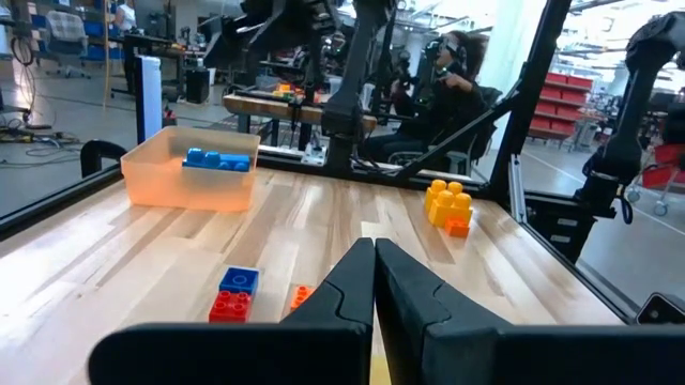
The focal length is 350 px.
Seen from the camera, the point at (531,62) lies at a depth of 69cm.
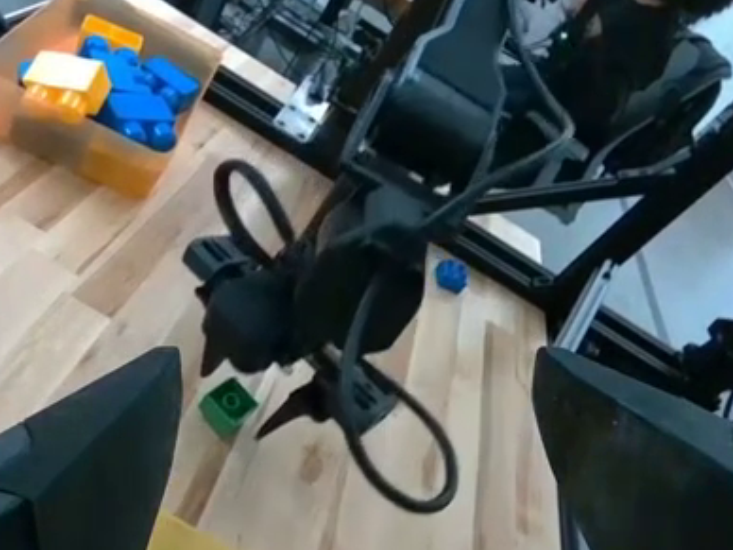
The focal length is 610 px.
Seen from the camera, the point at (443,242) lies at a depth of 80cm.
